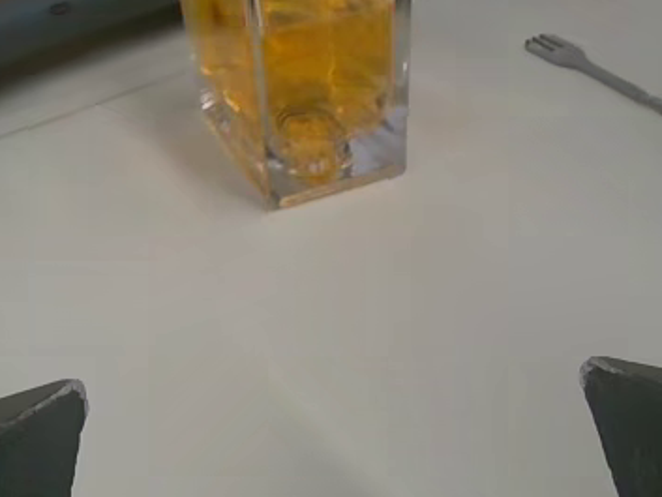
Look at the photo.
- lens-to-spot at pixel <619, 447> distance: 92 mm
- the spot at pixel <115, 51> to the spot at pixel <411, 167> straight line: 179 mm
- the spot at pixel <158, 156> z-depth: 282 mm
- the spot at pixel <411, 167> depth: 265 mm
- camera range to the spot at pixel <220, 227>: 241 mm
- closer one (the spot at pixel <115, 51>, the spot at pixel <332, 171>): The spot at pixel <332, 171>
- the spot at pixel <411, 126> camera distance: 289 mm
